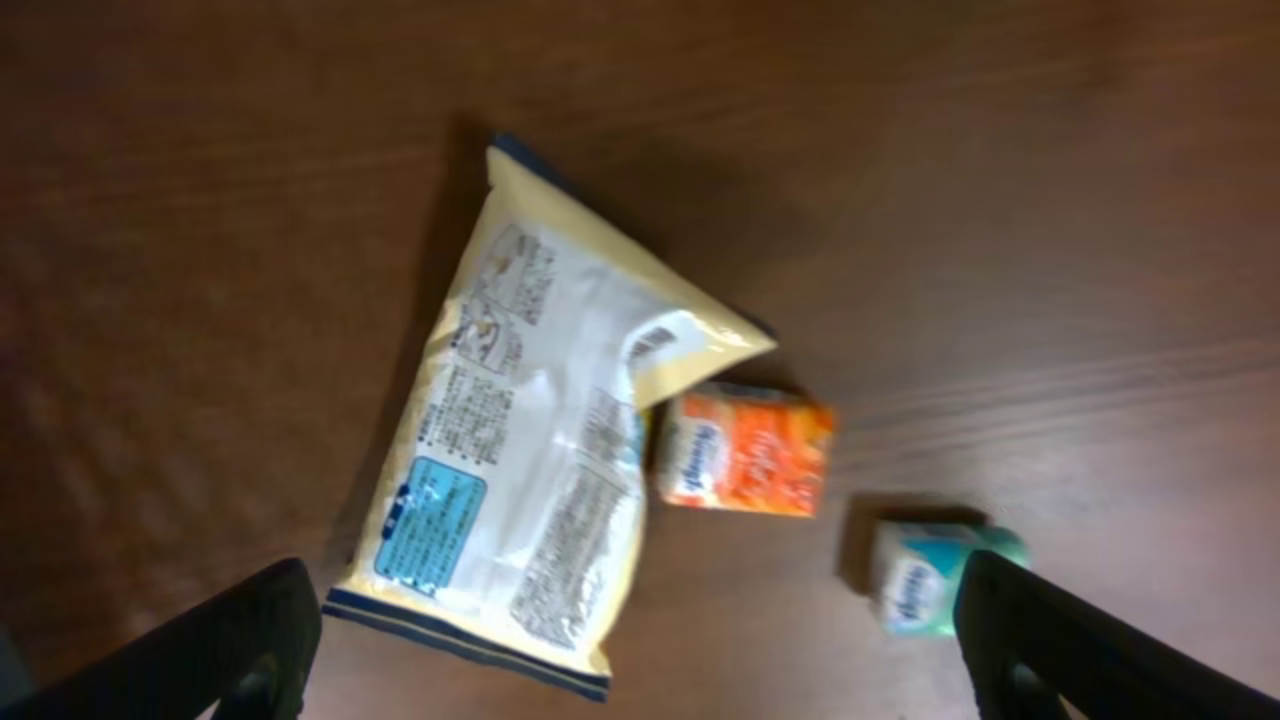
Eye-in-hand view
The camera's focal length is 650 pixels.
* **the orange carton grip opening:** 3 in.
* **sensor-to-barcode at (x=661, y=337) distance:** 10 in.
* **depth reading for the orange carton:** 11 in.
